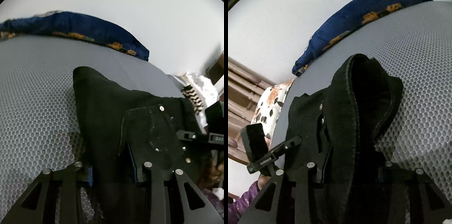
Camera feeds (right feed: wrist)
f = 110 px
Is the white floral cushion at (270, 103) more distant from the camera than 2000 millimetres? no
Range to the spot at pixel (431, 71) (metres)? 0.097
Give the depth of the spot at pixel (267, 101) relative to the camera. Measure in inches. 29.5
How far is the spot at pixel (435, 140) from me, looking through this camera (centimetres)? 7.6
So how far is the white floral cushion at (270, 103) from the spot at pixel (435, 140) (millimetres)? 926
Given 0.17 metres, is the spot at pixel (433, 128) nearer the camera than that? yes
